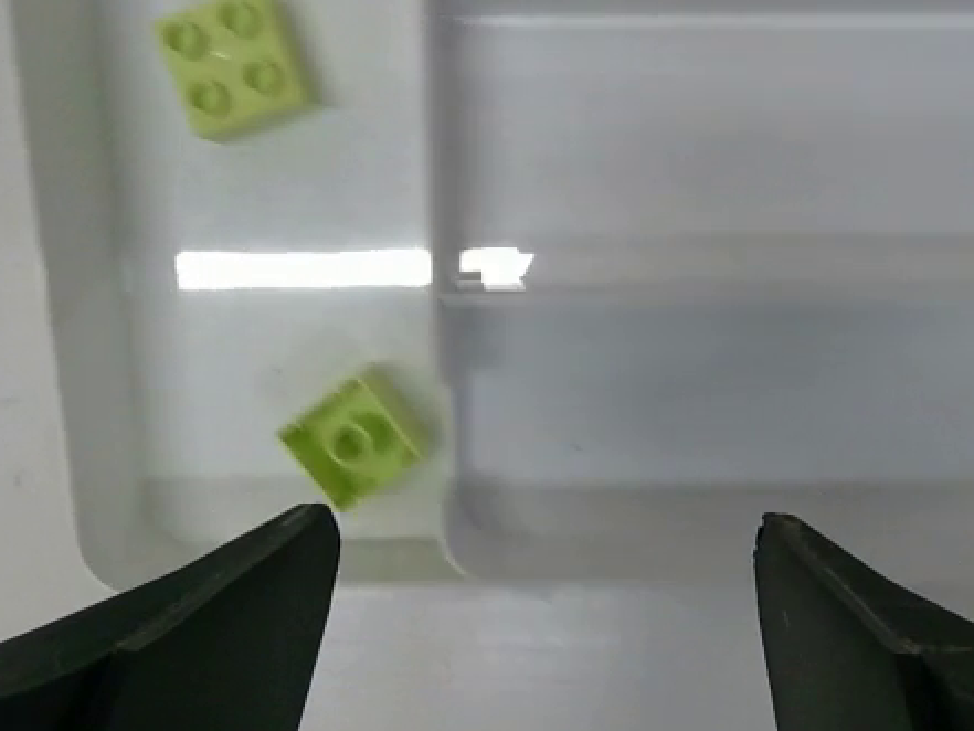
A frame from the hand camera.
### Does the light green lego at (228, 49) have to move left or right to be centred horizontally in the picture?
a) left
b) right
b

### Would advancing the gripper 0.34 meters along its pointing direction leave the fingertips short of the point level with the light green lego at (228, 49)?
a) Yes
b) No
b

